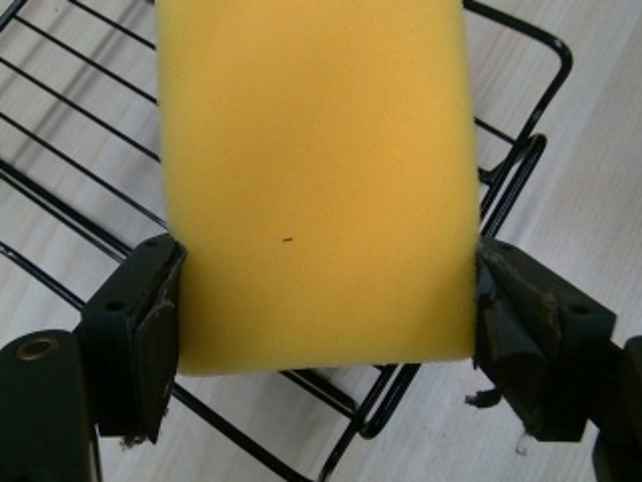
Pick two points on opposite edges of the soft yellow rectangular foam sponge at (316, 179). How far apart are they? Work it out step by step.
True size ≈ 6.7 cm
Opposite edges: (166, 188), (474, 170)
Size in the image = √((474 − 166)² + (188 − 170)²) = 309 px
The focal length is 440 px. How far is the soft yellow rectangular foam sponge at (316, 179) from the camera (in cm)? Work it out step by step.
Distance from the camera = focal length × true size / size in the image = 440 × 6.7 / 309 = 9.5 cm
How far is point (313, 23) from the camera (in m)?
0.09
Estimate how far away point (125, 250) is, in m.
0.18
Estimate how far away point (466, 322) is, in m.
0.09
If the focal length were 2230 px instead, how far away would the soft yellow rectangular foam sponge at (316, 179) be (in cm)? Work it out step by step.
Distance from the camera = focal length × true size / size in the image = 2230 × 6.7 / 309 = 48.4 cm
